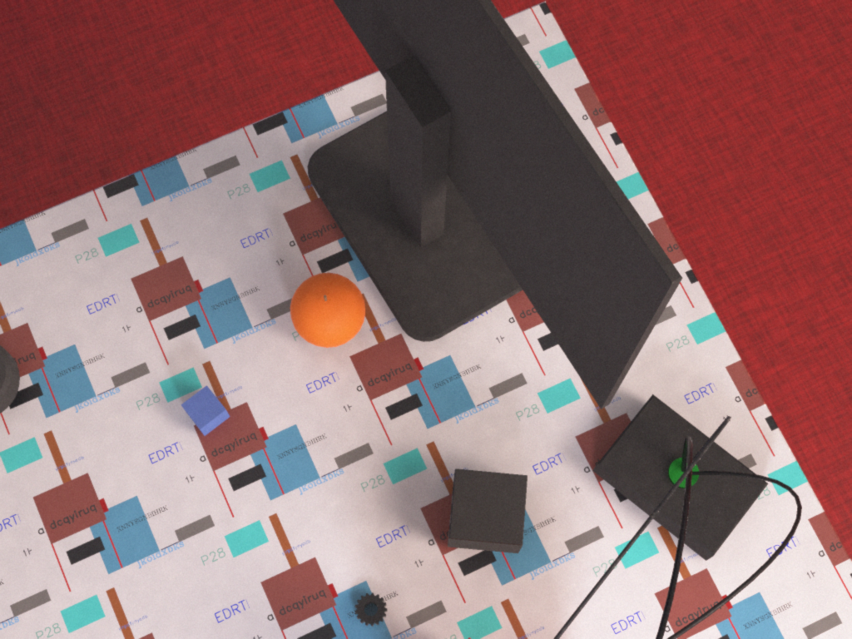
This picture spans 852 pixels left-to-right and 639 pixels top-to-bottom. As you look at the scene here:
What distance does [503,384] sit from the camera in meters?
1.287

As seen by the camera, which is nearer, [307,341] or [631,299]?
[631,299]

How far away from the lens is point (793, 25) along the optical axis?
7.134 ft

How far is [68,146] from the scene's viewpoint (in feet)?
6.914

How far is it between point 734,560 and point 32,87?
4.492ft

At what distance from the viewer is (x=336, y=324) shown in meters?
1.244

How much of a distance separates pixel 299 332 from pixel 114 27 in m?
1.077

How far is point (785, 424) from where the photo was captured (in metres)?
1.994

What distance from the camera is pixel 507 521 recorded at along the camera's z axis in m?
1.197

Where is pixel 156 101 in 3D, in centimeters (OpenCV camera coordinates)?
(-40.8, -33.1, 213.0)

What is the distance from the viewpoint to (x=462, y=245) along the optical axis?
1.315m

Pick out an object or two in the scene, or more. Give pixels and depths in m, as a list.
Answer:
- monitor (507, 180): 1.021 m
- cube (205, 410): 1.249 m

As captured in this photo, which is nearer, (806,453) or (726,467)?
(726,467)

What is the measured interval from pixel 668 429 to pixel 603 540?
0.374 ft

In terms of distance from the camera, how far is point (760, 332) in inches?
80.02

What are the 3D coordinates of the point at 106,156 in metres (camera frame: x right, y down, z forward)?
(-0.478, -0.245, 2.104)

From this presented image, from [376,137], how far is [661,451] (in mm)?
401
